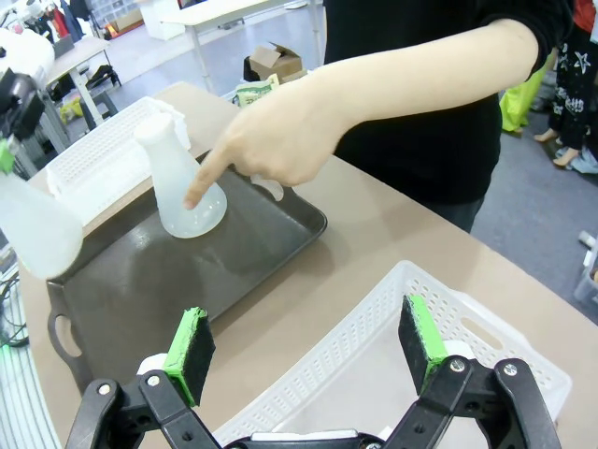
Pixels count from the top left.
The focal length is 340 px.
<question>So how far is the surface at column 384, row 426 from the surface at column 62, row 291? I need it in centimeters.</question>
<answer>Approximately 50.3 centimetres.</answer>
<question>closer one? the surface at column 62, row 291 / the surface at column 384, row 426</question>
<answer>Should be the surface at column 384, row 426.</answer>
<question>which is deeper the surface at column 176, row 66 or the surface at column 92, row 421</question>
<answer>That's the surface at column 176, row 66.</answer>
